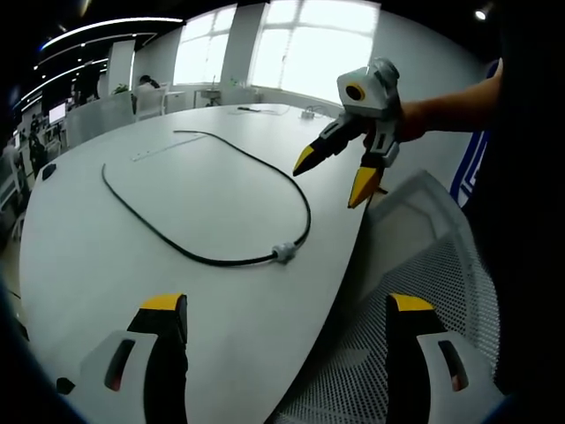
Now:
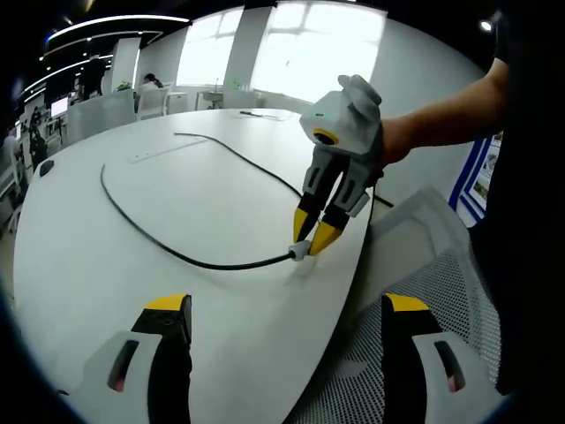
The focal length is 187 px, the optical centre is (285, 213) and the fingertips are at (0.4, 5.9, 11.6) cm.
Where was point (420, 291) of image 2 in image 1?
[419, 278]
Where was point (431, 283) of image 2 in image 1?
[429, 268]
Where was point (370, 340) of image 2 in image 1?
[371, 328]
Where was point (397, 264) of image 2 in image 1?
[396, 249]
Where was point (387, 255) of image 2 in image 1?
[385, 241]
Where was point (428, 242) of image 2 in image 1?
[428, 226]
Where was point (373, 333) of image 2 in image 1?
[374, 321]
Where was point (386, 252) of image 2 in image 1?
[384, 236]
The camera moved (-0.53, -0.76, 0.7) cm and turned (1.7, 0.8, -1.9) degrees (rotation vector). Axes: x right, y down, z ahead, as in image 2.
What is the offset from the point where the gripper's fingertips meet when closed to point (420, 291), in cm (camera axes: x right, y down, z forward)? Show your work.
Same point in image 1: (419, 278)
Lens distortion: too large to triangulate
Depth ≈ 17.5 cm
Right of the camera ≈ 17.0 cm
Down from the camera ≈ 9.9 cm
From the fingertips = (right, down, depth) − fingertips = (17.0, 9.9, 17.5) − (0.4, 5.9, 11.6) = (16.6, 4.0, 5.9) cm
Is that point where the fingertips would close? no
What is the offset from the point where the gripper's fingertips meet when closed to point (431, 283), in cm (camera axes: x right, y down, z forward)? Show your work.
Same point in image 1: (429, 268)
Lens distortion: too large to triangulate
Depth ≈ 17.2 cm
Right of the camera ≈ 18.5 cm
Down from the camera ≈ 8.9 cm
From the fingertips = (right, down, depth) − fingertips = (18.5, 8.9, 17.2) − (0.4, 5.9, 11.6) = (18.1, 3.0, 5.6) cm
Is that point where the fingertips would close? no
